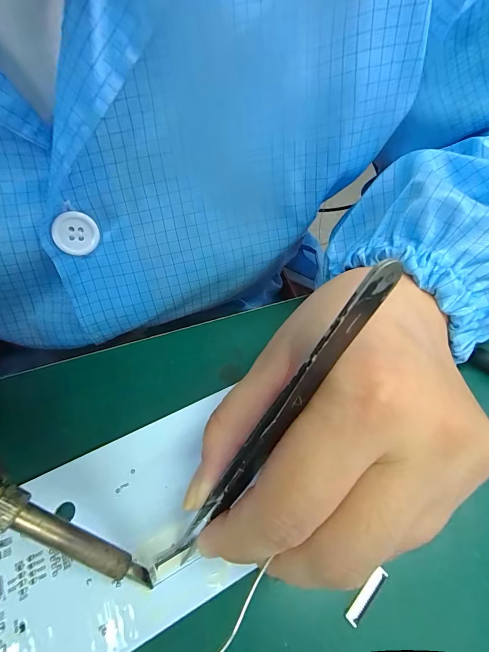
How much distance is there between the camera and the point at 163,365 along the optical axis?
0.590ft

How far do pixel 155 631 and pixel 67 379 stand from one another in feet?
0.366

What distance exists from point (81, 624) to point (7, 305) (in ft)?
0.472

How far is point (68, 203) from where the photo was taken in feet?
0.489

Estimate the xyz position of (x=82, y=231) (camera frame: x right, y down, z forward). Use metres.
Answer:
(-0.077, -0.045, 0.155)

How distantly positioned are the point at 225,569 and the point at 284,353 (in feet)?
0.287

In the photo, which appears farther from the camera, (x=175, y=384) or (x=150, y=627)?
(x=175, y=384)

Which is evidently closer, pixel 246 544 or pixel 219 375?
pixel 246 544

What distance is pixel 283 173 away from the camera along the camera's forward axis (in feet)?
0.519

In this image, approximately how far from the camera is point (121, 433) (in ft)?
0.509

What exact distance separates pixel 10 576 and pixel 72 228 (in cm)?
14.4

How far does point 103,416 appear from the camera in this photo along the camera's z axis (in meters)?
0.159

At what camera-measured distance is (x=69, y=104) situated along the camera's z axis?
120 mm

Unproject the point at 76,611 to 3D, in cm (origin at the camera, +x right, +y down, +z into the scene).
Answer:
(-6.1, 10.3, 11.8)

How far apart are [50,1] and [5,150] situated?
60mm

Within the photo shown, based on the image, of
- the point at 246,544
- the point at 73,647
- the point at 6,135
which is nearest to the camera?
the point at 246,544

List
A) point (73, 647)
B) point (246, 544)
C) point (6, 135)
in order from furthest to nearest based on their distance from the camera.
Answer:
point (6, 135) > point (73, 647) > point (246, 544)

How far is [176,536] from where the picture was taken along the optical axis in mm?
132

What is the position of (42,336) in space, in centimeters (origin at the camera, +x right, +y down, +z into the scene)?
(-11.5, 0.6, 18.5)

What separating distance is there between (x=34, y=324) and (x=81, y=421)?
0.214 ft

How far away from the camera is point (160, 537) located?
0.132 m

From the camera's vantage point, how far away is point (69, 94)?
11.8cm

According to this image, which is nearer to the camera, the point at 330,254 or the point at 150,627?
the point at 150,627
